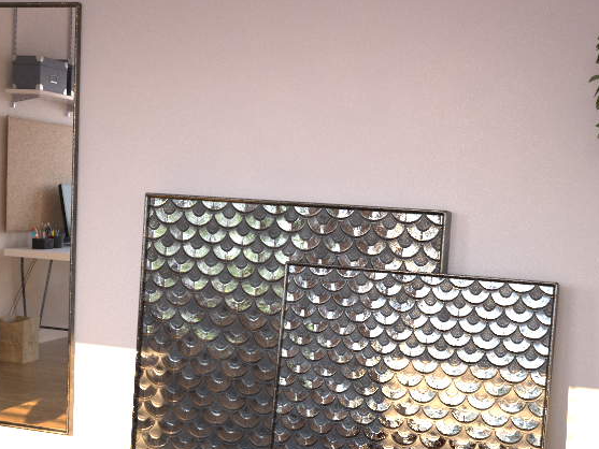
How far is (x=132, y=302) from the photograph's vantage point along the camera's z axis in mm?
4067

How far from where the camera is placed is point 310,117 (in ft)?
12.4

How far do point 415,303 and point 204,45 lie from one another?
1.37 meters

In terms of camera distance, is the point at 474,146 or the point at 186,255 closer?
the point at 474,146

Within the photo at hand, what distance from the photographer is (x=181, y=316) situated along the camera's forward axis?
3.87 meters

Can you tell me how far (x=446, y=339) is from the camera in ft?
11.2

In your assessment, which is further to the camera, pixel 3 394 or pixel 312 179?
pixel 3 394

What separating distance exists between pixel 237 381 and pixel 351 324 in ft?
1.84

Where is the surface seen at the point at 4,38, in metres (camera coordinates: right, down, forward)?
(-1.26, -0.80, 4.22)

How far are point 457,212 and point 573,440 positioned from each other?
960mm

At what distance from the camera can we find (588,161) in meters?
3.42

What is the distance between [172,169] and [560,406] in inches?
71.7

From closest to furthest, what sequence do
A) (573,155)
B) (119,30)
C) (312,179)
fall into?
1. (573,155)
2. (312,179)
3. (119,30)

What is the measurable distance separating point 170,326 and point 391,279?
0.97m

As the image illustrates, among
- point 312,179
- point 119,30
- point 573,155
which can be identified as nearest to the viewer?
point 573,155

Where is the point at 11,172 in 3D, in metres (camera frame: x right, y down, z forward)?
(-1.25, -0.22, 4.23)

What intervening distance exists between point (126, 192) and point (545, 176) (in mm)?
1734

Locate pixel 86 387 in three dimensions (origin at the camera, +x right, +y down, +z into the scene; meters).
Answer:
(-0.93, 0.71, 4.16)

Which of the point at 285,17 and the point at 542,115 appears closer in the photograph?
the point at 542,115

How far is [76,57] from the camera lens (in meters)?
4.09

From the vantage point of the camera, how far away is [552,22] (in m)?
3.45

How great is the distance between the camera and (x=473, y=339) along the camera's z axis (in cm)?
339

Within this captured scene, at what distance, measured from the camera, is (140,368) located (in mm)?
3928
